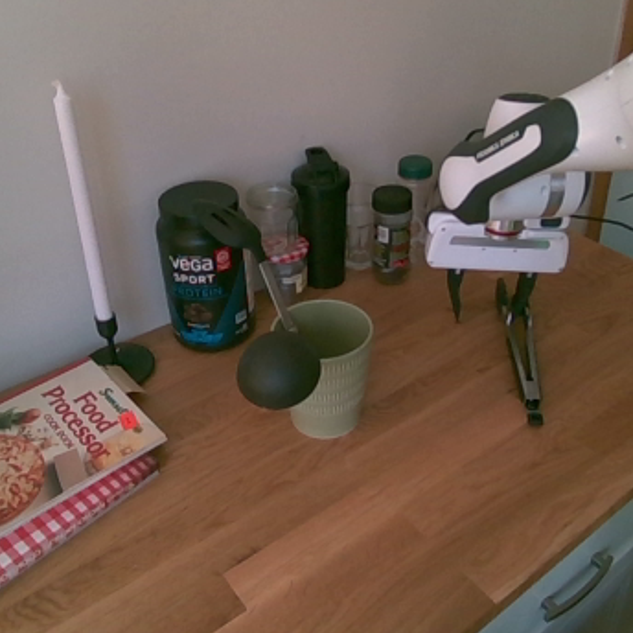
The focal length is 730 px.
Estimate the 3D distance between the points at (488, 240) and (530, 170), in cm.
29.9
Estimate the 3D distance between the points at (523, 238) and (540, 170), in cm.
30.3
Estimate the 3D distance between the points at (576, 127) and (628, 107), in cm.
6.2
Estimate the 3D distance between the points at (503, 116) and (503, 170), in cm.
17.8
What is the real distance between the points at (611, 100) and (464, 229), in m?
0.381
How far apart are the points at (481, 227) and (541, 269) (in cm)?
11.5
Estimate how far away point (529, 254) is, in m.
1.021
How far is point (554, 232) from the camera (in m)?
0.992
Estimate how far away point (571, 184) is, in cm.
84.6
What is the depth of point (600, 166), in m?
0.683
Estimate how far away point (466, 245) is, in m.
1.017
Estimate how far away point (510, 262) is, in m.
1.028
